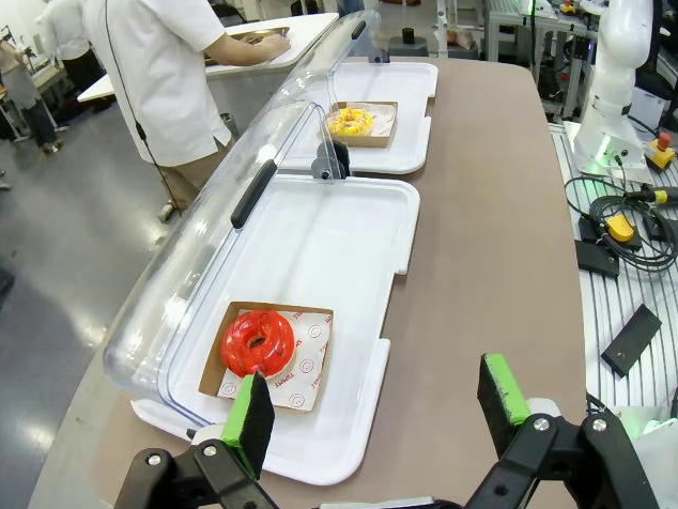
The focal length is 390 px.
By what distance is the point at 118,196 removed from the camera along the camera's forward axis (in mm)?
2306

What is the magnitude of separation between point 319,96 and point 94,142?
3335 millimetres

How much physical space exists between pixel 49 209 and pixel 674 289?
3450 millimetres

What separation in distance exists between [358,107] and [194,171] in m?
0.53

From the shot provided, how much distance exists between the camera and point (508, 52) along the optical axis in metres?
2.50

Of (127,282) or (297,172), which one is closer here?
(297,172)

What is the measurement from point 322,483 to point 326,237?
35.0 cm

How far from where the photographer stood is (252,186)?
37.2cm

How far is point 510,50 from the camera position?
251.9cm

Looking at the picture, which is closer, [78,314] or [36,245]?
[78,314]

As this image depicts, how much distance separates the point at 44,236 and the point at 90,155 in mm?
958

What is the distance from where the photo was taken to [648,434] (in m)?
0.39

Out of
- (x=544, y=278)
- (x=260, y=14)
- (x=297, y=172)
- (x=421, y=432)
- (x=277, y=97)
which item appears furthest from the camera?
(x=260, y=14)

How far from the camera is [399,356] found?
450 mm

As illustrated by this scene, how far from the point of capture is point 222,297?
0.54m

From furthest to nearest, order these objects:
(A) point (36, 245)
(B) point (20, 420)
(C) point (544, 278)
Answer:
(A) point (36, 245), (B) point (20, 420), (C) point (544, 278)

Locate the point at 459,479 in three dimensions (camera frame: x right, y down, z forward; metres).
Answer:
(0.127, 0.236, 0.346)

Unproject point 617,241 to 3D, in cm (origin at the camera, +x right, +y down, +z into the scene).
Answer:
(57.2, -3.0, 65.3)

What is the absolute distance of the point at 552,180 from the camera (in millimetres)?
609

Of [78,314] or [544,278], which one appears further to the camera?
[78,314]

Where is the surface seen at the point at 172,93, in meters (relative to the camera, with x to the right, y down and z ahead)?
(-0.413, -0.401, 0.848)

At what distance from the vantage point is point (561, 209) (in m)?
0.56

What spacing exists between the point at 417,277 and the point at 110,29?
872 mm
